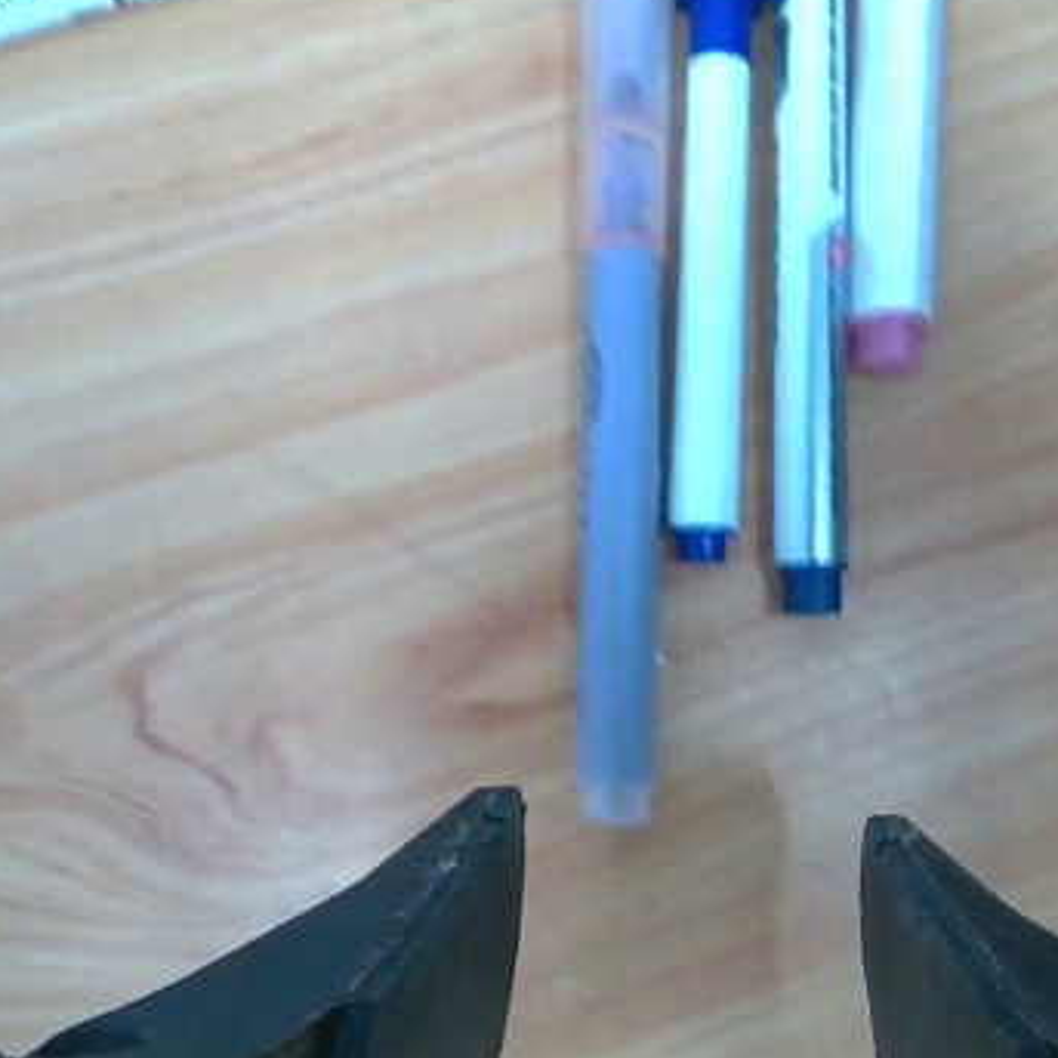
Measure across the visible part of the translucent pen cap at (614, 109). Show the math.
Actual span ≈ 1.2 cm
Edges: (584, 109), (667, 109)
Apparent span = 667 - 584 = 83 px
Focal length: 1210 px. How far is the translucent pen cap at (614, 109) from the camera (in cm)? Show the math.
Distance from the camera = focal length × actual span / apparent span = 1210 × 1.2 / 83 = 17.5 cm
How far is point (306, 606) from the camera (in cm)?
17.4
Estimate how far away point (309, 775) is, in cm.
17.4
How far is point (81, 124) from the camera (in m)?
0.169
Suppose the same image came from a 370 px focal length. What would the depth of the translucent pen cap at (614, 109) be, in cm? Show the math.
Distance from the camera = focal length × actual span / apparent span = 370 × 1.2 / 83 = 5.3 cm
